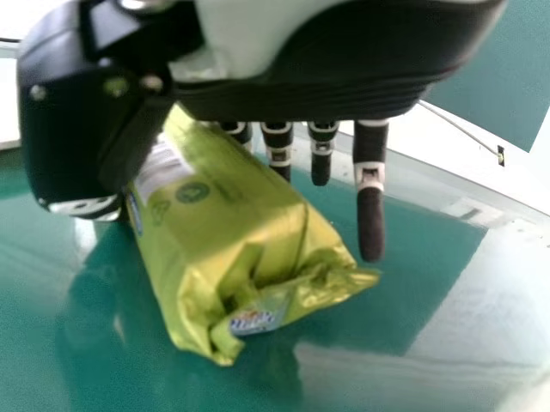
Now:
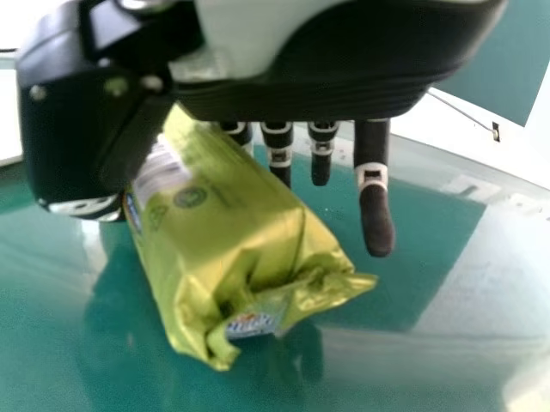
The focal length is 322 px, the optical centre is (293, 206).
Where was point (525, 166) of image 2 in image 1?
[527, 192]
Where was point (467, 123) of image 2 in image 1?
[472, 146]
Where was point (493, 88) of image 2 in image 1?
[500, 113]
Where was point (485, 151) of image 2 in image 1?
[490, 175]
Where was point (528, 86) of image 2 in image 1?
[535, 112]
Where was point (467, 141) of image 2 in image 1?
[471, 164]
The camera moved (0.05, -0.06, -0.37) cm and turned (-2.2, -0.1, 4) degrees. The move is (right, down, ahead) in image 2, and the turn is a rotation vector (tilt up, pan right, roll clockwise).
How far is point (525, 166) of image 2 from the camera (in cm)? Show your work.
Same point in image 1: (527, 192)
Lens distortion: too large to triangulate
Depth ≈ 59.1 cm
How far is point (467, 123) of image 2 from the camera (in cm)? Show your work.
Same point in image 1: (472, 146)
Lens distortion: too large to triangulate
Depth ≈ 57.1 cm
